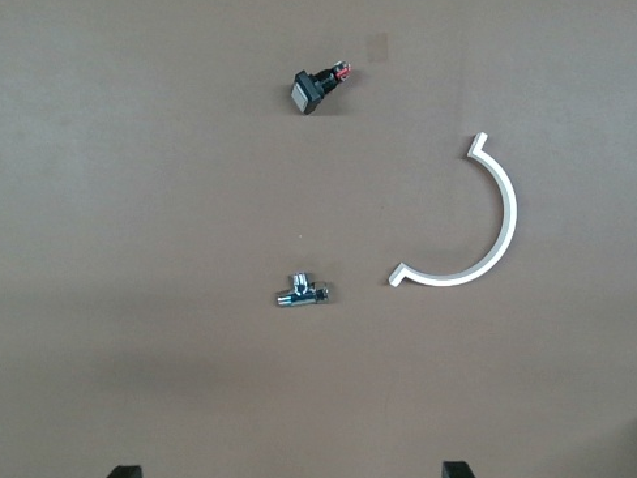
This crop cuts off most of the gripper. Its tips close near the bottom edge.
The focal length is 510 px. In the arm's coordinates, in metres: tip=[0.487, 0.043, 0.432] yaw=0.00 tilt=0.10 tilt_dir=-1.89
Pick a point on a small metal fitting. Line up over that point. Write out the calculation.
Small metal fitting: at (306, 291)
Spot straight below the gripper: (329, 267)
Gap right in the image ≈ -0.027 m
Gap up in the image ≈ -0.025 m
Image right, in the arm's axes = (cos(yaw), sin(yaw)) = (cos(0.00), sin(0.00)) = (1.000, 0.000)
Image up, in the arm's axes = (-sin(yaw), cos(yaw)) = (0.000, 1.000)
Move = gap right * image right + gap up * image up = -0.027 * (1.000, 0.000) + (-0.025) * (0.000, 1.000) = (-0.027, -0.025) m
New position = tip + move = (0.487, 0.043) + (-0.027, -0.025) = (0.460, 0.018) m
Length of the move = sqrt((-0.027)^2 + (-0.025)^2) = 0.037 m
Lined up before moving (within 0.02 m)? 0.037 >= 0.02, so no
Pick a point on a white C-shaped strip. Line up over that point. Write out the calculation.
White C-shaped strip: at (402, 272)
Spot straight below the gripper: (329, 267)
Gap right in the image ≈ 0.083 m
Gap up in the image ≈ -0.004 m
Image right, in the arm's axes = (cos(yaw), sin(yaw)) = (cos(0.00), sin(0.00)) = (1.000, 0.000)
Image up, in the arm's axes = (-sin(yaw), cos(yaw)) = (0.000, 1.000)
Move = gap right * image right + gap up * image up = 0.083 * (1.000, 0.000) + (-0.004) * (0.000, 1.000) = (0.083, -0.004) m
New position = tip + move = (0.487, 0.043) + (0.083, -0.004) = (0.570, 0.039) m
Length of the move = sqrt(0.083^2 + (-0.004)^2) = 0.083 m
Lined up before moving (within 0.02 m)? 0.083 >= 0.02, so no
